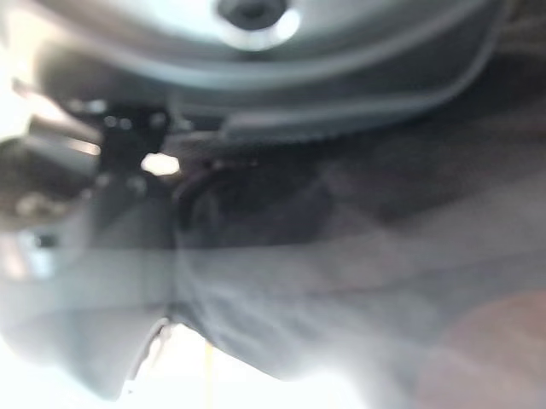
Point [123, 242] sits 6.4 centimeters from the camera.
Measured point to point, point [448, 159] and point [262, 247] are 5.3 centimeters apart.
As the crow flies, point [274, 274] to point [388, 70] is 5.8 centimeters.
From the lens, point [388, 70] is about 6.2 centimeters away.
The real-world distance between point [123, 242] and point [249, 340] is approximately 4.2 centimeters.
